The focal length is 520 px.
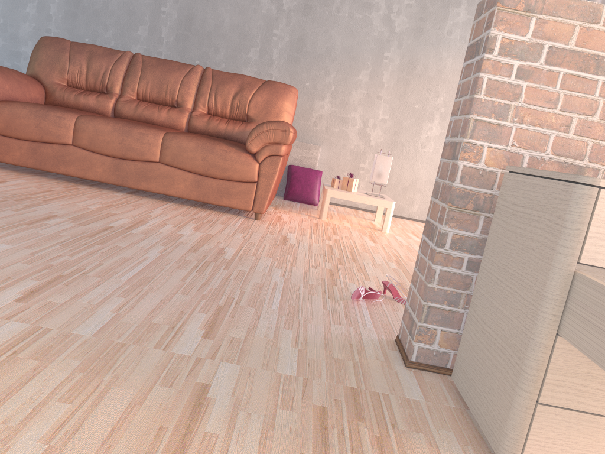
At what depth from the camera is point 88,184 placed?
3478 mm

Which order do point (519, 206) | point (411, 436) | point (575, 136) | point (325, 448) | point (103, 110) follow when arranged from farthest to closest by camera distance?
point (103, 110) > point (575, 136) > point (519, 206) > point (411, 436) > point (325, 448)

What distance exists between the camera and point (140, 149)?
130 inches

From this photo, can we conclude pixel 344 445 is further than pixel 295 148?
No

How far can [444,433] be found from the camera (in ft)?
3.86

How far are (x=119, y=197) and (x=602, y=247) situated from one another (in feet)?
9.33

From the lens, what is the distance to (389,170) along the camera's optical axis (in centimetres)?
409

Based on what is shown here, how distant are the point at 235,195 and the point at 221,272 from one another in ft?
4.41

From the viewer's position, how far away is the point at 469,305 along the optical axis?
4.83ft

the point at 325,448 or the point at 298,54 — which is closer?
the point at 325,448

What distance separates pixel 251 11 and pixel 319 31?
2.12 feet

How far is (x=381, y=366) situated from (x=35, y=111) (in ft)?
9.37

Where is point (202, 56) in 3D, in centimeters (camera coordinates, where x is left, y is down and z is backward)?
(93, -159, -490)

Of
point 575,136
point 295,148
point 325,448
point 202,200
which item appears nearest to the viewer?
point 325,448

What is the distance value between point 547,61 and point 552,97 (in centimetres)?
9

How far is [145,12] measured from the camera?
4846mm

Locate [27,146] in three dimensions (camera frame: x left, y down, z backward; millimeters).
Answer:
(1749, -509, -3332)

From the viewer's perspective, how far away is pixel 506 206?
1.30 m

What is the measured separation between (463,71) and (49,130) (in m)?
2.72

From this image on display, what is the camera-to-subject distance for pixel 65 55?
3.94 meters

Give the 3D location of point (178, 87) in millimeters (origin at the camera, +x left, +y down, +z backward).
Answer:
(931, -1047, -3942)

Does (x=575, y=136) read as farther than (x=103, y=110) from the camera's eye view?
No

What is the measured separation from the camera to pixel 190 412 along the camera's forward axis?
3.46ft
